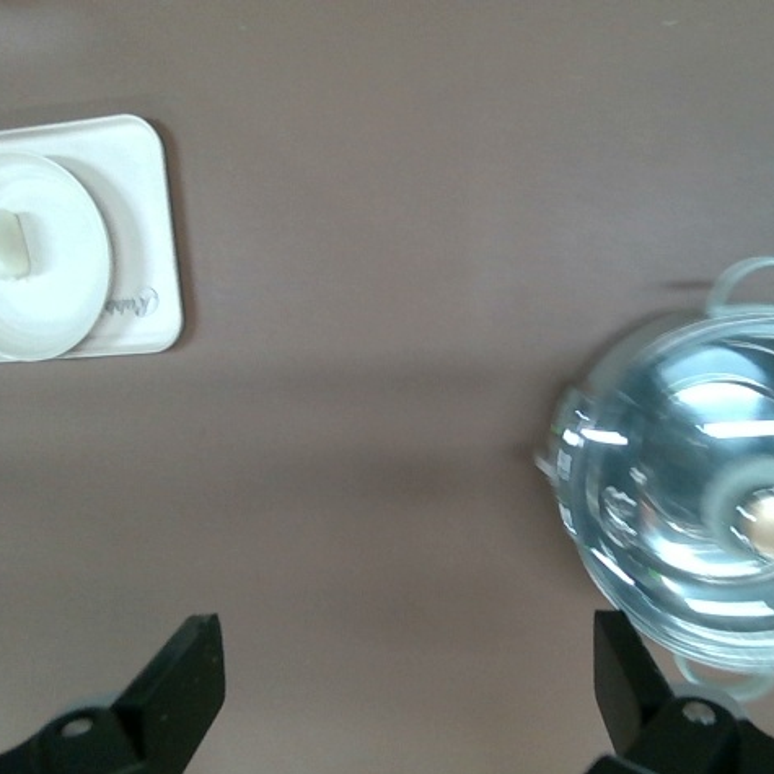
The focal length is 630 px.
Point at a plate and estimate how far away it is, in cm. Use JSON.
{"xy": [65, 294], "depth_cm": 61.5}
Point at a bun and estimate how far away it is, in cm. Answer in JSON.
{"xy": [4, 240], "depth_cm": 58.9}
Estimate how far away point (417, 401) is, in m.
0.581
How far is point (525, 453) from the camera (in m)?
0.571
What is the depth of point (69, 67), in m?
0.589
